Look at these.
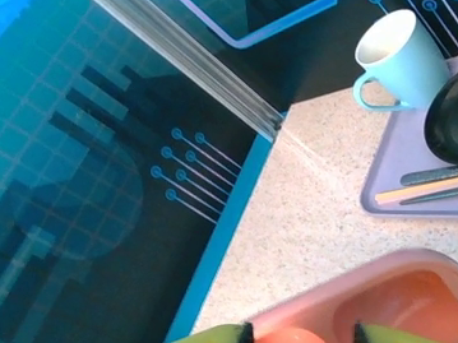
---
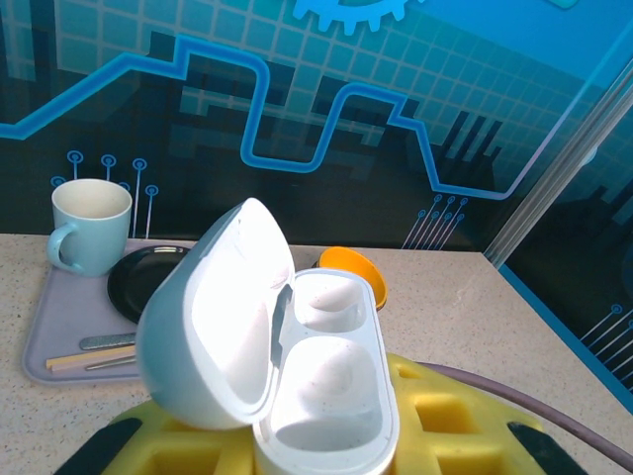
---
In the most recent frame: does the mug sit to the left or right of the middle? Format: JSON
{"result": "left"}

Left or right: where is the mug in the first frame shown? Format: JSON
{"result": "right"}

